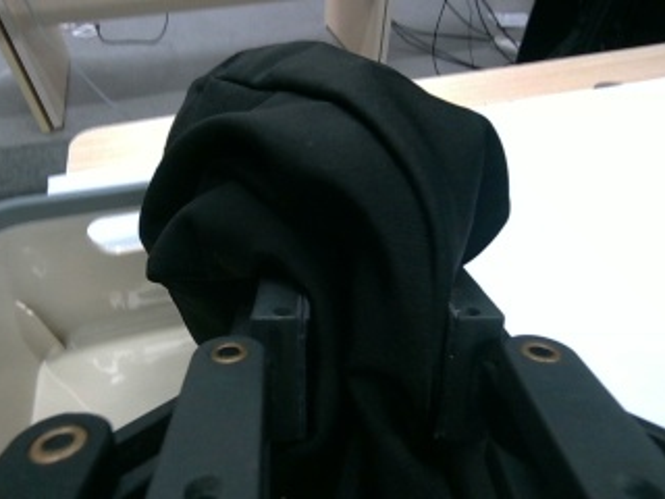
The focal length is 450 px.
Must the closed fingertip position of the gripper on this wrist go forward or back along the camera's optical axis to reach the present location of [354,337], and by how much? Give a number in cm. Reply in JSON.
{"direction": "back", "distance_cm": 2.9}

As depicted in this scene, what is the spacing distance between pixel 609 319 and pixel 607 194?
12.2 centimetres

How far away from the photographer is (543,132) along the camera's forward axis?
0.400 meters

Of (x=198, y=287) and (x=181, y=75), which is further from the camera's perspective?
(x=181, y=75)

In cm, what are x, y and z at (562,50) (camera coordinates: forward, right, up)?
(138.4, 69.7, 60.4)

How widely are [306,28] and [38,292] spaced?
221.3cm

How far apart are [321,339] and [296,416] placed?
0.015 m

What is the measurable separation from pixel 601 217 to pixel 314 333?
31.5cm

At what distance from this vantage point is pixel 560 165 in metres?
0.369

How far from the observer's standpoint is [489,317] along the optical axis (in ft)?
0.260

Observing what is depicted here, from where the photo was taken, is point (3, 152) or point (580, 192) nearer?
point (580, 192)

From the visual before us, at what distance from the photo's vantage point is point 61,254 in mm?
207

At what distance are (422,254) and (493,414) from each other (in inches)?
1.16

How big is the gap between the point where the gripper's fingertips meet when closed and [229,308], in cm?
3.3

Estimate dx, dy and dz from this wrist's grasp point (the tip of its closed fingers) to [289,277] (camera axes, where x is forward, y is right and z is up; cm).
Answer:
(-2.4, -1.5, 0.2)

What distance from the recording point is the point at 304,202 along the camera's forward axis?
0.291 feet

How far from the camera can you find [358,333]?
0.084m

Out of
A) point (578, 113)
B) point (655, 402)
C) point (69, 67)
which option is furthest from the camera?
point (69, 67)

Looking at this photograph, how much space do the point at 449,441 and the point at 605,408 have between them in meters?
0.033

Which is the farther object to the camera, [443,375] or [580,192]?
[580,192]

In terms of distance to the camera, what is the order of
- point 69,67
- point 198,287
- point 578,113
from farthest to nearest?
1. point 69,67
2. point 578,113
3. point 198,287

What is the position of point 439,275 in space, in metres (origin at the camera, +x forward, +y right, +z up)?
(0.084, 0.020, -0.005)

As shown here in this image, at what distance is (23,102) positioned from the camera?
161.4 centimetres

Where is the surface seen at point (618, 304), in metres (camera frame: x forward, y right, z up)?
(0.277, 0.173, -0.033)

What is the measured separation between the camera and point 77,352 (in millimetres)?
233

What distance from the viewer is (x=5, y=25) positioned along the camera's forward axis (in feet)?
4.056

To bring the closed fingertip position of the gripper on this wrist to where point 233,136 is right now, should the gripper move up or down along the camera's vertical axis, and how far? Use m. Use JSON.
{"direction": "up", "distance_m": 0.031}
